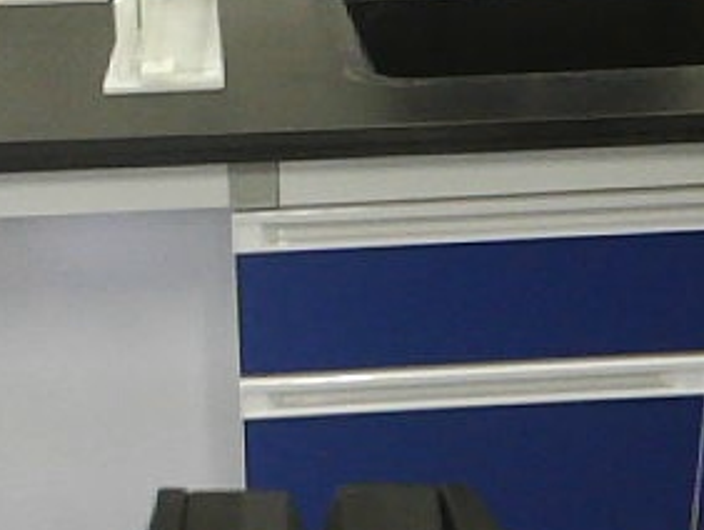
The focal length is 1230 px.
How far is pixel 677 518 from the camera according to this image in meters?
1.078

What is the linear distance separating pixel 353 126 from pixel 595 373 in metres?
0.296

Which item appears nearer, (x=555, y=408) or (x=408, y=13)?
(x=555, y=408)

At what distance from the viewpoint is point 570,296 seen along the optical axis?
1.001 meters

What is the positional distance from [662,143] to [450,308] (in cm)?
20.7

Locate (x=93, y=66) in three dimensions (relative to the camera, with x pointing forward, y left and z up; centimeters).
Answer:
(110.9, 23.4, 18.0)

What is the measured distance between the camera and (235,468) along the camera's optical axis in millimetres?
1407

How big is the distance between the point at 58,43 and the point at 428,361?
48.7cm

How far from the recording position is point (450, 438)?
3.380ft

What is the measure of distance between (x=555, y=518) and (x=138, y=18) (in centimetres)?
54.8

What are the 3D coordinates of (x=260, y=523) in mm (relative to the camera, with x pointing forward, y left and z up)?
(107, 8, -22)

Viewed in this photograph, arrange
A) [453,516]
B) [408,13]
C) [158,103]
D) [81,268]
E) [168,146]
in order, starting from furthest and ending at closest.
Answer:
[408,13] → [81,268] → [158,103] → [168,146] → [453,516]

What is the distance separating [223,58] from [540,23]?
472 millimetres

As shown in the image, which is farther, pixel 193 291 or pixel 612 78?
pixel 193 291

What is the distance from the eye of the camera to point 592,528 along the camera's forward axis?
1.072 meters

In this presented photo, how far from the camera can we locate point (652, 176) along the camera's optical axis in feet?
3.155

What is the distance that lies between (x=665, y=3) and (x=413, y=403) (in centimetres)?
67.6

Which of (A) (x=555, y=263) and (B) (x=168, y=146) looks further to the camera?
(A) (x=555, y=263)

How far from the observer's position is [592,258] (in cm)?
99.0

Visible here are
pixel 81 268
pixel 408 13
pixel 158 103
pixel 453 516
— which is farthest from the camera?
pixel 408 13

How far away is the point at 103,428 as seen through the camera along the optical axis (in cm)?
137.4

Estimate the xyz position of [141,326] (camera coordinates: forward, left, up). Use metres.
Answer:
(1.332, 0.228, -0.066)

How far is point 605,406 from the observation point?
103.4 centimetres
